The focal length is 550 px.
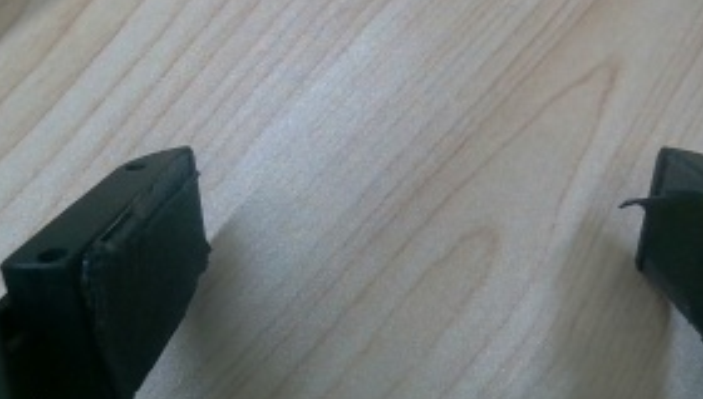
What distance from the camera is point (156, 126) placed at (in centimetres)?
11.5

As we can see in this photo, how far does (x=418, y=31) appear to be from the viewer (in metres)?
0.122

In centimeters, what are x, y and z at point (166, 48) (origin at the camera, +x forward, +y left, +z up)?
(12.3, 4.1, 3.4)

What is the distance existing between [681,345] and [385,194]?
0.195 feet

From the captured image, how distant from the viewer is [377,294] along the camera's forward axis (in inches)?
3.90

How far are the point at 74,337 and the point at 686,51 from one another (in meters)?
0.128

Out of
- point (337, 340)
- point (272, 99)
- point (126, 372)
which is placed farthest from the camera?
point (272, 99)

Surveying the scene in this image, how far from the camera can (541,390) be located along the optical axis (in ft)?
0.299

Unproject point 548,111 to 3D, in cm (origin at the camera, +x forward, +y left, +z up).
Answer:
(11.2, -4.2, 1.8)

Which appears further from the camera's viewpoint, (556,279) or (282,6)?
(282,6)

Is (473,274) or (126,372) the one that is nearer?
(126,372)

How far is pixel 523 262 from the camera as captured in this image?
0.328 ft

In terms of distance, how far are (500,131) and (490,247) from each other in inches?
0.99

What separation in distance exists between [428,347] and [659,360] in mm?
40

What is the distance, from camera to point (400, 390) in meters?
0.093

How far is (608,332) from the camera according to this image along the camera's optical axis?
9.4cm

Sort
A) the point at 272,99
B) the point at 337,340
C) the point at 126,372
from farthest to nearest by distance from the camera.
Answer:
1. the point at 272,99
2. the point at 337,340
3. the point at 126,372

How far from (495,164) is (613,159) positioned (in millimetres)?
24

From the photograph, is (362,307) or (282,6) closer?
(362,307)

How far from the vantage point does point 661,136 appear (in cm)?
10.8

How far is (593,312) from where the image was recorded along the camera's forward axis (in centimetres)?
9.6

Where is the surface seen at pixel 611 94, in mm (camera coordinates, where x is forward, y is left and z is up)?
(113, -56, 23)

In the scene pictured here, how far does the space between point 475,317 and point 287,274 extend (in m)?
0.035
